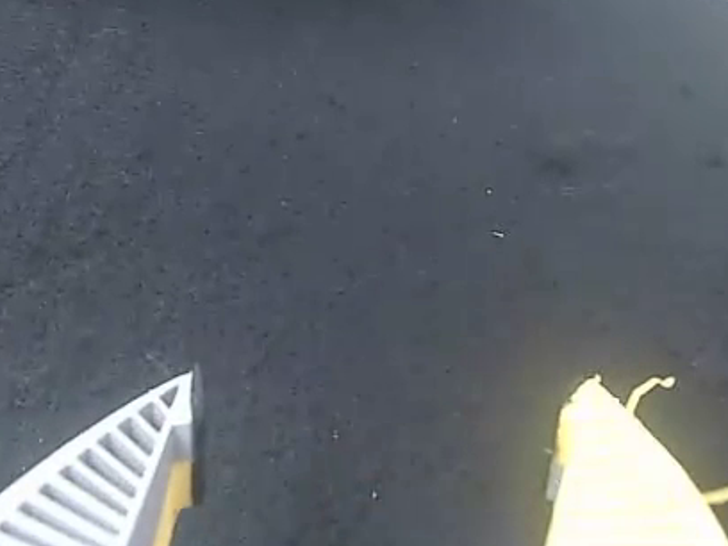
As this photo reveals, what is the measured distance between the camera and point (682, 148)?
0.318m

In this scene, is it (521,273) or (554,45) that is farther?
(554,45)

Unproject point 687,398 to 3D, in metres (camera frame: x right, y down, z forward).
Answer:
(0.092, 0.036, 0.247)

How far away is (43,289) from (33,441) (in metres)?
0.042

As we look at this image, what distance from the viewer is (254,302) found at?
22.3cm

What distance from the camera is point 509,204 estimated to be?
0.273 m

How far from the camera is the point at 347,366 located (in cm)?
22.0

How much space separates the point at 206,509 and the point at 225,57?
0.517ft

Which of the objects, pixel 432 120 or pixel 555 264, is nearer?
pixel 555 264

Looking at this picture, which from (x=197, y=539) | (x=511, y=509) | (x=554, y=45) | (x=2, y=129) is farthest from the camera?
(x=554, y=45)

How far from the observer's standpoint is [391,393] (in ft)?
0.719

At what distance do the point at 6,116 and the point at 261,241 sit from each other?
88mm

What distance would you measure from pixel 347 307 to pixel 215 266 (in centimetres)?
3.9

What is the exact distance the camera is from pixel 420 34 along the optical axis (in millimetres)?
317

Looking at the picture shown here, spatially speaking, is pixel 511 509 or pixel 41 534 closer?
pixel 41 534

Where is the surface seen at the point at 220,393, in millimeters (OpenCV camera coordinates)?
(-36, 31, 205)

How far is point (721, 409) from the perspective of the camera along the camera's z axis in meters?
0.249

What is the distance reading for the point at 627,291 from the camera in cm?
26.5

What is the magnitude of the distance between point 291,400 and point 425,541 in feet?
0.152

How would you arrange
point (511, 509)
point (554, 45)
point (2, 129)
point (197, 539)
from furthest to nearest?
point (554, 45)
point (2, 129)
point (511, 509)
point (197, 539)

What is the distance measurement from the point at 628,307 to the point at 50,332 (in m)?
0.171

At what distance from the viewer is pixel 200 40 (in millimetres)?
279

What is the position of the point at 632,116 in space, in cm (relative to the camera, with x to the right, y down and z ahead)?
(10.1, -6.0, 32.1)
